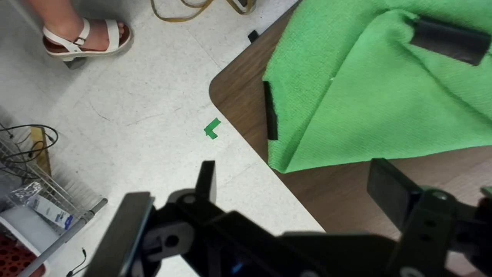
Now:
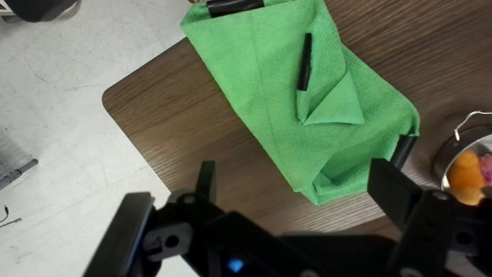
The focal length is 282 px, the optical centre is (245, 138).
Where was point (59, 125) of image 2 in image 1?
[123, 162]
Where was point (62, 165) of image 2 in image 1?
hidden
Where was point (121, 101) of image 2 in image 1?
[234, 90]
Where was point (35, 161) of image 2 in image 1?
[105, 200]
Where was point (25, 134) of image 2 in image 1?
[93, 174]
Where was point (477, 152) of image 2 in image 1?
out of view
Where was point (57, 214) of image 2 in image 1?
hidden
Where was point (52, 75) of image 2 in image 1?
[113, 113]
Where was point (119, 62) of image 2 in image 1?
[175, 89]
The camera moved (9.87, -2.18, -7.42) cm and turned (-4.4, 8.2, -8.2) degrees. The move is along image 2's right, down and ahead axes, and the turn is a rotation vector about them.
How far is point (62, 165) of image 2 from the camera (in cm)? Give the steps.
Match in image 1: hidden, so can't triangulate
Estimated depth ≈ 124.8 cm
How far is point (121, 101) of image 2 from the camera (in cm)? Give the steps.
Match in image 1: (234, 90)
Lens distortion: small
With the camera's turn undone = (234, 90) rotated by (4.4, -8.2, 8.2) degrees = (201, 62)
Shift in x = 201 − 121 = 80 px
Pixels from centre = 201 − 245 = -44 px
Depth = (focal length × move right − pixels from centre × move ahead) ÷ shift = (282 × 9.87 − (-44) × (-7.42)) ÷ 80 = (2783.34 − 326.48) ÷ 80 = 2456.86 ÷ 80 = 30.7 cm
